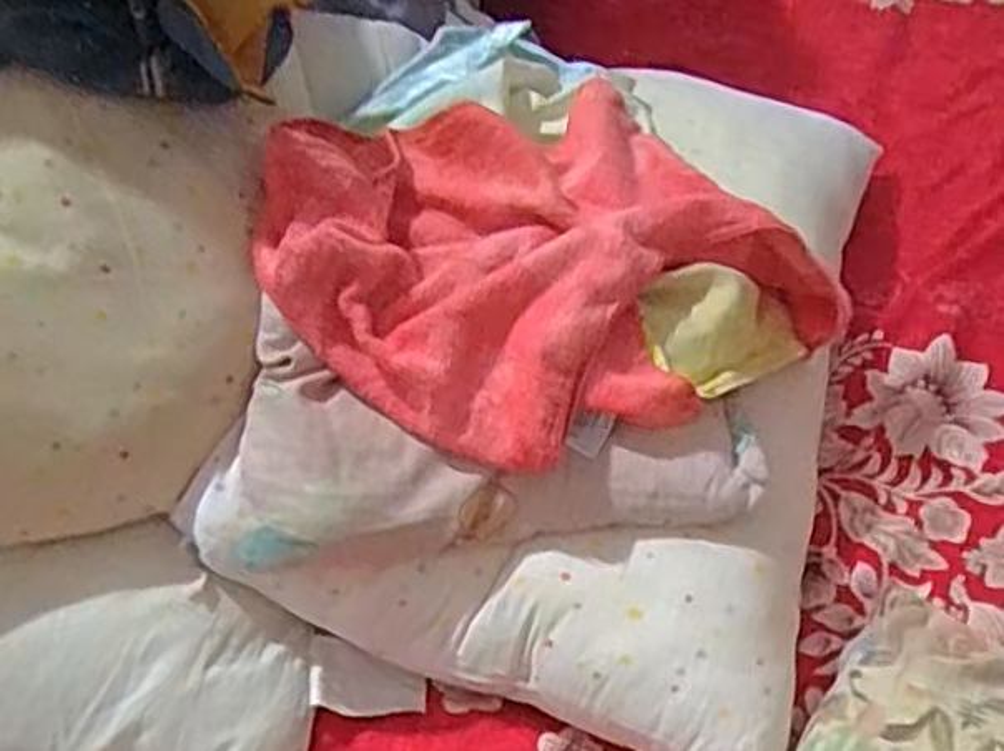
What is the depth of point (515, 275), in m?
0.608
